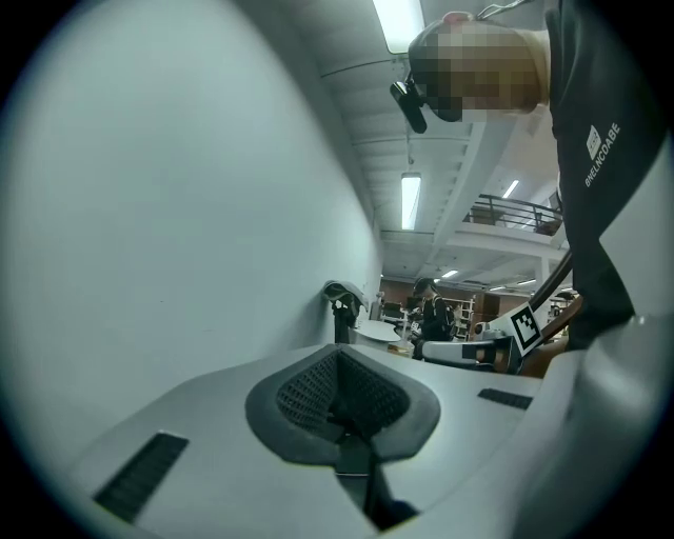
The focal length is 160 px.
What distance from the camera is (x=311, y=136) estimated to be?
2.954 feet

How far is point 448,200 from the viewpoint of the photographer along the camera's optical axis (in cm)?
189.7

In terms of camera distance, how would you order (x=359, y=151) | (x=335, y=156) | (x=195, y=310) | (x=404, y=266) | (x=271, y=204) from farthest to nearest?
1. (x=404, y=266)
2. (x=359, y=151)
3. (x=335, y=156)
4. (x=271, y=204)
5. (x=195, y=310)

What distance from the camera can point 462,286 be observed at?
4.042 m

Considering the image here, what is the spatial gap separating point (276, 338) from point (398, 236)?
3089 millimetres

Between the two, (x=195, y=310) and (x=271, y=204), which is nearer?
(x=195, y=310)

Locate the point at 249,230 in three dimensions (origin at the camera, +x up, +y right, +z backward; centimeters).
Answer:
(17.8, -39.1, -65.0)

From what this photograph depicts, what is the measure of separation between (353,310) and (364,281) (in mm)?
1471

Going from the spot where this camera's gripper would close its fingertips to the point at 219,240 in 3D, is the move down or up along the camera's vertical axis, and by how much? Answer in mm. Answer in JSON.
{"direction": "up", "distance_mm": 166}

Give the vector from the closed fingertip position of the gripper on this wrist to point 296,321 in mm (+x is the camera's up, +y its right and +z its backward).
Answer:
(-305, -283, -935)

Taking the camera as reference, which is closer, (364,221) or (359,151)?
(359,151)

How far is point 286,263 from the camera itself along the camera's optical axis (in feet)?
2.968

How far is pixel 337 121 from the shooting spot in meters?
1.160

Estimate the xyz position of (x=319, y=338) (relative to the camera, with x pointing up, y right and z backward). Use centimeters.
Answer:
(-62.4, -15.2, -136.5)

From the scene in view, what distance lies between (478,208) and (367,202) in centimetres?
260.2

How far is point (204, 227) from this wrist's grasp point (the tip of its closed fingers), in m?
0.636

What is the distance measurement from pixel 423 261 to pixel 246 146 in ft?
14.191

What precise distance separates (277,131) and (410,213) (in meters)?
1.753

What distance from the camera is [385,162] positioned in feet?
5.271

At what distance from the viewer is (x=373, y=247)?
8.858 ft

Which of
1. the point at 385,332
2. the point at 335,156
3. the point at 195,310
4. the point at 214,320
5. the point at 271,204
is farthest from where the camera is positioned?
the point at 385,332

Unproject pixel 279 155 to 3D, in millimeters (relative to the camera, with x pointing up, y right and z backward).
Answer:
(612, -303, -716)

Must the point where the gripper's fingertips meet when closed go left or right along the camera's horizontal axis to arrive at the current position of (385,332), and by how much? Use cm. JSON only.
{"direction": "right", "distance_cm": 64.1}

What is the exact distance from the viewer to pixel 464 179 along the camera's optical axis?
1.263m

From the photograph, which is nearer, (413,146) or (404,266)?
(413,146)

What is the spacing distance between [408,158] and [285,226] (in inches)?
61.93

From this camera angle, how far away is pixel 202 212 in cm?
45.2
